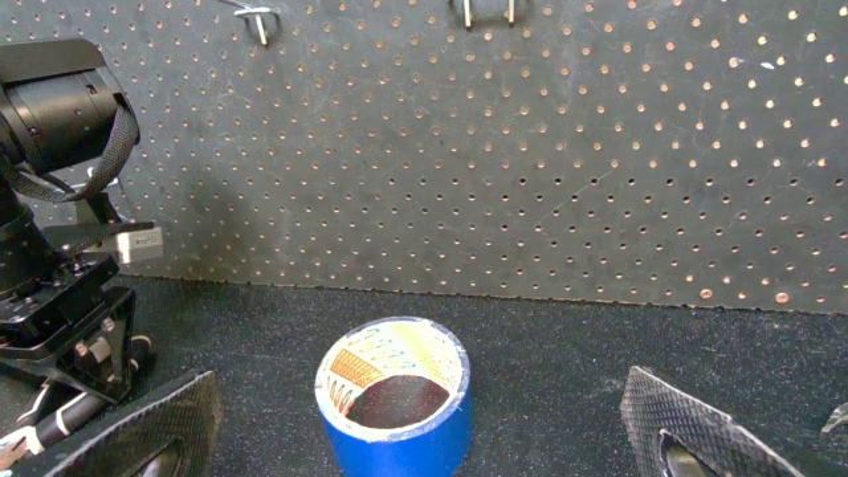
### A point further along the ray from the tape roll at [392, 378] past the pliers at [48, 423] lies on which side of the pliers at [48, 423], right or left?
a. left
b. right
a

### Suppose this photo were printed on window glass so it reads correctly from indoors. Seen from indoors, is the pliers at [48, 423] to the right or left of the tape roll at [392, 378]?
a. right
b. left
b

